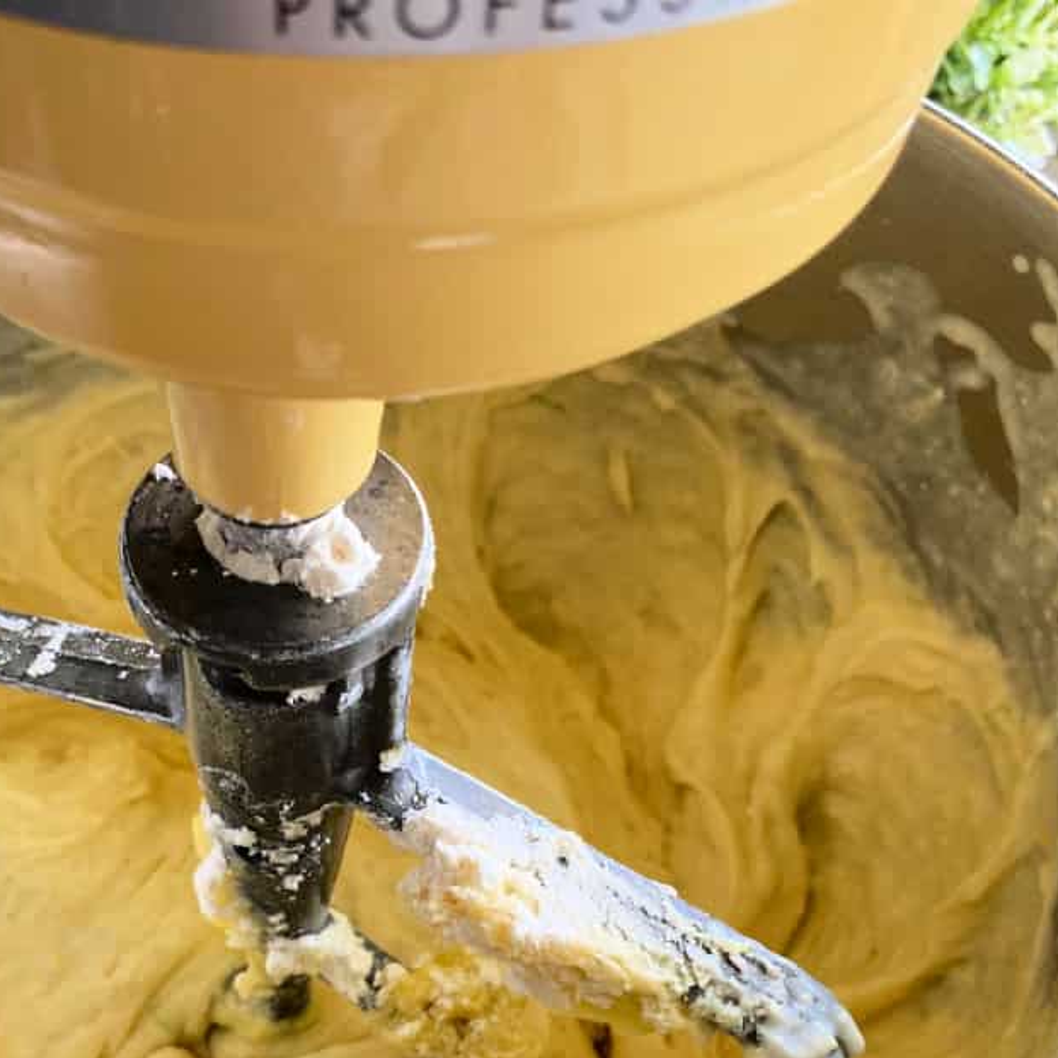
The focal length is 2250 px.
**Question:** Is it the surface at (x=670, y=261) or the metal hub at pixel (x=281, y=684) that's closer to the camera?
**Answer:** the surface at (x=670, y=261)

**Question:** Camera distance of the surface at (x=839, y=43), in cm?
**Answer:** about 17.6 centimeters

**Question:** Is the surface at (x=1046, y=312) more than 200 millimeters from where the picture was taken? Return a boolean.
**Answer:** true

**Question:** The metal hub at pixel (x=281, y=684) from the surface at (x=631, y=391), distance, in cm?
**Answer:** about 13.9 centimeters

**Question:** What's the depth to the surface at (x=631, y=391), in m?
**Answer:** about 0.371 meters

